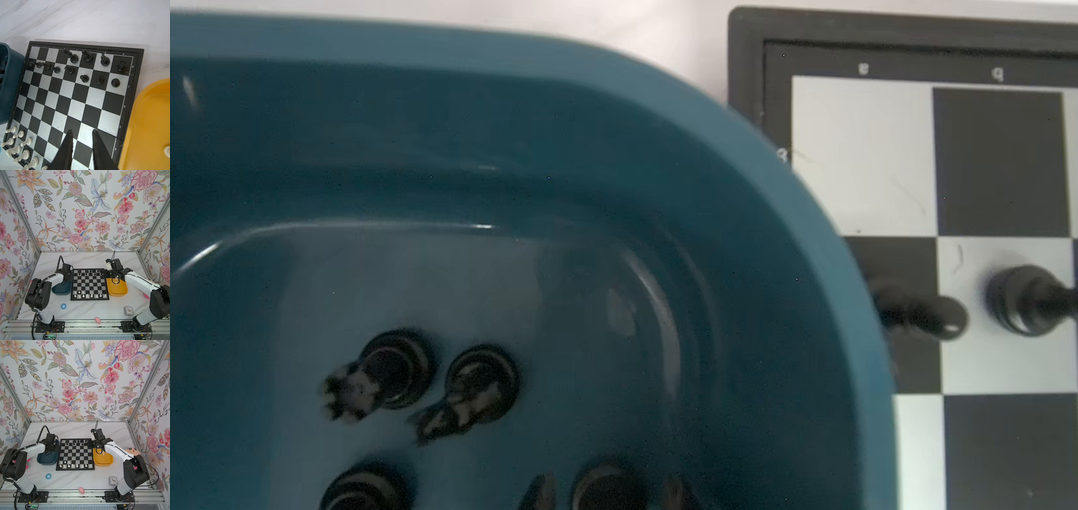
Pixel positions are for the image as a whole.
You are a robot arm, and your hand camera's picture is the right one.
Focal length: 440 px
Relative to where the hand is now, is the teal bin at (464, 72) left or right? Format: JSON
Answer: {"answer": "left"}
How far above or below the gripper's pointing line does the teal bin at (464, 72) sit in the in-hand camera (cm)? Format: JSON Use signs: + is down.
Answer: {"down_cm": -8}
